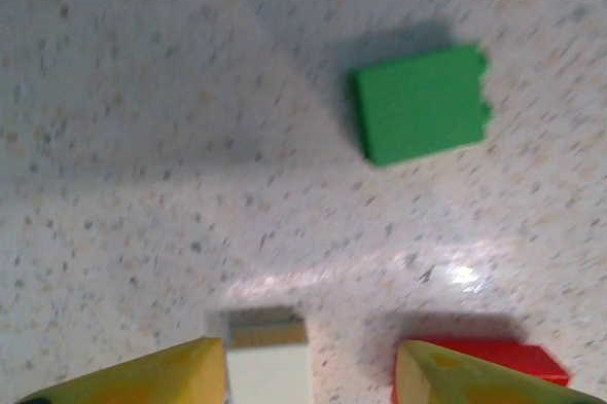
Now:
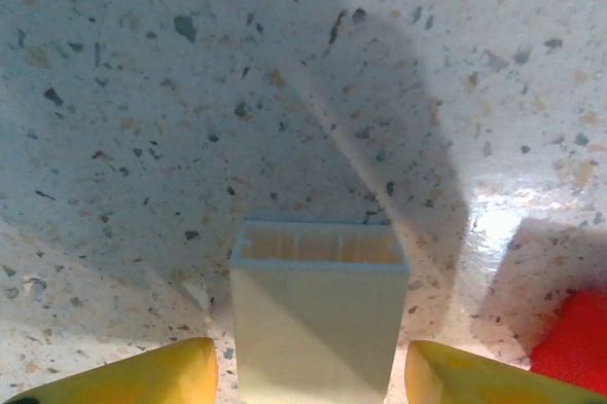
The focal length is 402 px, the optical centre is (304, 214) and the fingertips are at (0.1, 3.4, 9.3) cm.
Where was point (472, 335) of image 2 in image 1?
[360, 373]
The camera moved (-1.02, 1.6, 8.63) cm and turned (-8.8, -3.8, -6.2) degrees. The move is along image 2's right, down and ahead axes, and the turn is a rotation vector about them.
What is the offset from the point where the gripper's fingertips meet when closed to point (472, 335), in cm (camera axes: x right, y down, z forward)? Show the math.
In image 1: (360, 373)
Lens distortion: small
Corrected for the turn = (360, 373) rotated by (8.8, 3.8, 6.2) degrees = (370, 313)
Parallax in x = 370 − 472 = -102 px
Pixels from centre = 370 − 304 = 66 px
Depth = (focal length × move right − pixels from centre × move ahead) ÷ parallax = (402 × (-1.02) − 66 × 8.63) ÷ (-102) = (-410.04 − 569.58) ÷ (-102) = -979.62 ÷ (-102) = 9.6 cm
Right of the camera = (x − centre x) × depth ÷ focal length = (472 − 304) × 9.6 ÷ 402 = 4.0 cm
Down from the camera = (y − centre y) × depth ÷ focal length = (335 − 214) × 9.6 ÷ 402 = 2.9 cm
From the fingertips = (right, down, depth) − fingertips = (4.0, 2.9, 9.6) − (0.1, 3.4, 9.3) = (3.9, -0.5, 0.3) cm
Would the fingertips close on that exact spot? maybe
